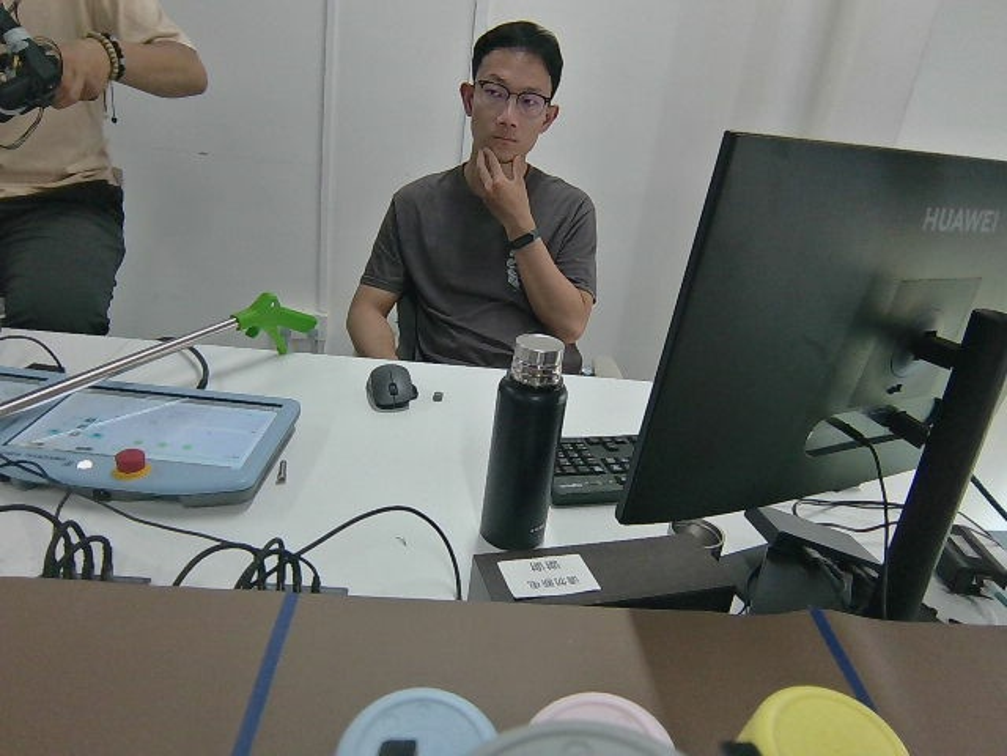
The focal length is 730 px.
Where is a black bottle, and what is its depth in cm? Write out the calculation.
Position in the image: (532, 392)
Edge pixels: (493, 437), (555, 446)
Span in pixels = sqrt((555 - 493)^2 + (446 - 437)^2) = 63 px
Real span: about 6.3 cm
Depth = focal length * real span / span in pixels = 730 * 6.3 / 63 = 73.0 cm
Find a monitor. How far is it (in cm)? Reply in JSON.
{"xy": [844, 260], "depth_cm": 55.3}
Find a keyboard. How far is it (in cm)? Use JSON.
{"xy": [592, 463], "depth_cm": 92.3}
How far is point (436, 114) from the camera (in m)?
2.207
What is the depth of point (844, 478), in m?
0.704
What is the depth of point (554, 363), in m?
0.705
